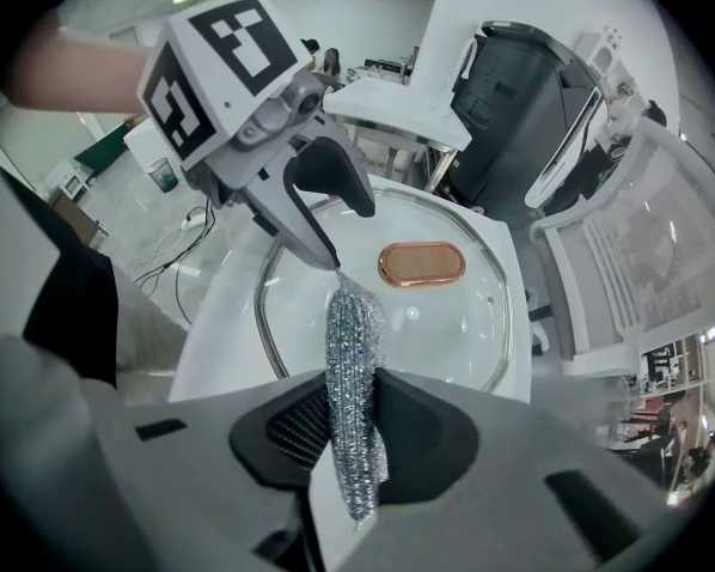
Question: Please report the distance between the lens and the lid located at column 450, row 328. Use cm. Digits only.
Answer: 19.7

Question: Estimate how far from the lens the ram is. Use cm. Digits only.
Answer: Not in this picture.

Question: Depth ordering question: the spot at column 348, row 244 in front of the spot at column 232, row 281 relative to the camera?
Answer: No.

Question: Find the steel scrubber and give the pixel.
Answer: column 355, row 338

